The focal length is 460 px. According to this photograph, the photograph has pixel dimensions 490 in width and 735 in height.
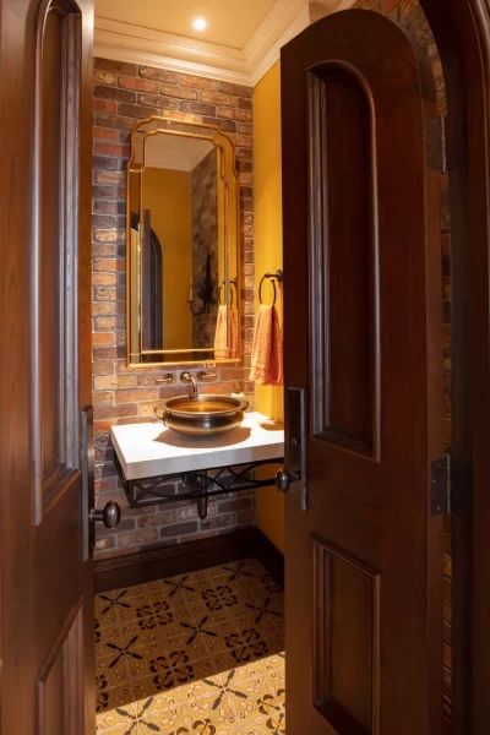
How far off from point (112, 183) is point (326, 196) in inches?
59.9

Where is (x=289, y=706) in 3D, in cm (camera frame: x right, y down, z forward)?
(12, 92, 126)

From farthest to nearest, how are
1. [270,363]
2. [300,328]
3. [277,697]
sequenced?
[270,363] → [277,697] → [300,328]

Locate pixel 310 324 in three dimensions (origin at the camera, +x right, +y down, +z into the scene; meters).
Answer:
(0.16, -0.11, 1.12)

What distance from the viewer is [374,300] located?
3.08 feet

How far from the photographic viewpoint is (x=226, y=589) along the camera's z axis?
91.4 inches

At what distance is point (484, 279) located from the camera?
827 millimetres

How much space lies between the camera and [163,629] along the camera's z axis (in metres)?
2.03

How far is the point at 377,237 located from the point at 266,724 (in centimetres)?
158

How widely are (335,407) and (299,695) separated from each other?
77 centimetres

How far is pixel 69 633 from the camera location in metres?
0.76

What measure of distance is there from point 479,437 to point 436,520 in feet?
0.56

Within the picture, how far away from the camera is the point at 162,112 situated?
2350 millimetres

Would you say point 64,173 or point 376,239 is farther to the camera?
point 376,239

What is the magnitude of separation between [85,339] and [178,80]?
209cm

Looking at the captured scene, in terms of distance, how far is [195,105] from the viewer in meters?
2.42

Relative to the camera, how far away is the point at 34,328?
588 mm

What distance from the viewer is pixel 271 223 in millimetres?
2357

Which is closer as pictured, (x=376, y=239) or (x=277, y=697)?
(x=376, y=239)

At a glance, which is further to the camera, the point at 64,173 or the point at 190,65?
the point at 190,65

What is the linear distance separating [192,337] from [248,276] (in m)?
0.47

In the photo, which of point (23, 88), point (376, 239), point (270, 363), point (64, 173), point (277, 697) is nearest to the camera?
point (23, 88)

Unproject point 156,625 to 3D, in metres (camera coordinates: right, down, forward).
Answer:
(-0.39, 1.15, 2.05)
